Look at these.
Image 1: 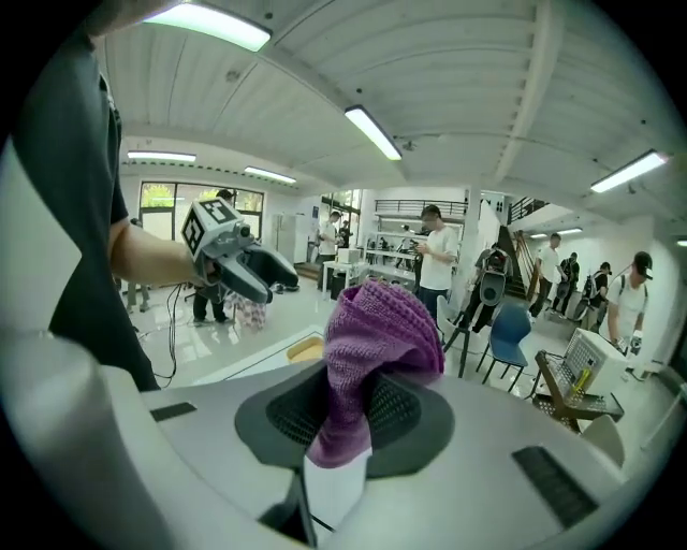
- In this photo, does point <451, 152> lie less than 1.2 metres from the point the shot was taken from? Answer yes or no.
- no
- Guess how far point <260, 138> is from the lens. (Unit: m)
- 2.59 metres
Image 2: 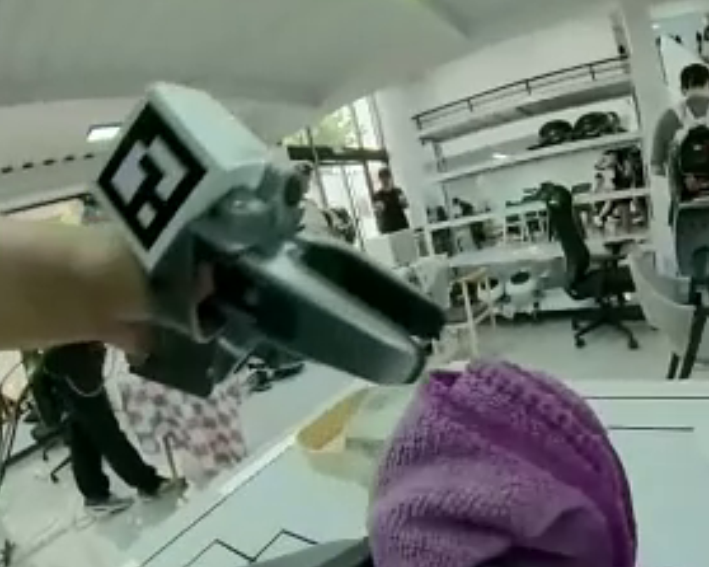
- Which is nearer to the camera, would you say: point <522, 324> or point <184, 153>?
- point <184, 153>
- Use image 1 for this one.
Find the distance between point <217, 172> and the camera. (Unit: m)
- 3.94 metres
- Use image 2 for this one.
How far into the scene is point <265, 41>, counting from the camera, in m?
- 3.85 metres
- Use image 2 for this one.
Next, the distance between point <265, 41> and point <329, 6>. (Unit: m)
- 0.79 metres
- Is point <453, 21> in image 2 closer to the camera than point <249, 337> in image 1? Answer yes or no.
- no
